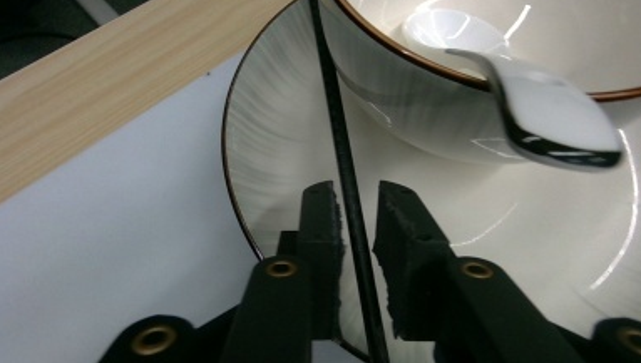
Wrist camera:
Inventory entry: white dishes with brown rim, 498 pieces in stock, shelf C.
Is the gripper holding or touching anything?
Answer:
It doesn't seem to be gripping anything yet, though a thin black stick runs between its open jaws.
Between the white spoon at x=548, y=114 and the saucer at x=288, y=114, what's the distance? A rough figure will do.
Answer:
11 cm.
From the camera's viewpoint, is the white spoon at x=548, y=114 closer in than the surface at x=221, y=266? Return a boolean.
Answer:
True
What's the camera's distance to the saucer at x=288, y=114? A rough figure will do.
Answer:
15 cm.
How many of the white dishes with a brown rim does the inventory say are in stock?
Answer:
The inventory lists 498 pieces in stock.
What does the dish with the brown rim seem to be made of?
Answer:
Glazed ceramic
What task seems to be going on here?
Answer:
The gripper seems to be picking up or putting down a thin black stick by some white dishes.
